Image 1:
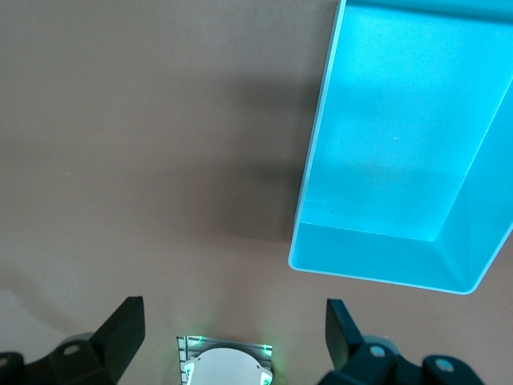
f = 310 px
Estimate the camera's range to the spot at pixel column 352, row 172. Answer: 44.0 centimetres
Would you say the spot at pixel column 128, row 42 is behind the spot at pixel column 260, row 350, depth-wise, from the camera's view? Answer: no
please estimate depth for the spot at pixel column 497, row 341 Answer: 56.5 centimetres
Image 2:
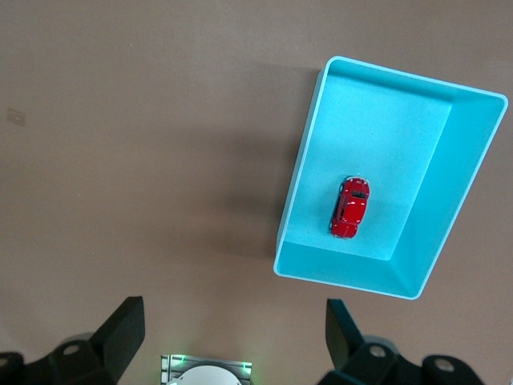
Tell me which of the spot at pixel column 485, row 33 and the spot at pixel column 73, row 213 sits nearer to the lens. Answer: the spot at pixel column 485, row 33
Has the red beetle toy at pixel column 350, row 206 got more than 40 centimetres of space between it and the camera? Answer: yes
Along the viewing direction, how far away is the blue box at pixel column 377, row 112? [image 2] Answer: 49.7 centimetres
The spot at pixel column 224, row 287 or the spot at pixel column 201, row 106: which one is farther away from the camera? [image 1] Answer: the spot at pixel column 224, row 287
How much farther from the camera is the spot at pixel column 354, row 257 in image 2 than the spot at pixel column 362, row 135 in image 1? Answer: 15.8 centimetres
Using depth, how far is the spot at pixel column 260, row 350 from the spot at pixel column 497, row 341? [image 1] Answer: 44.3 centimetres
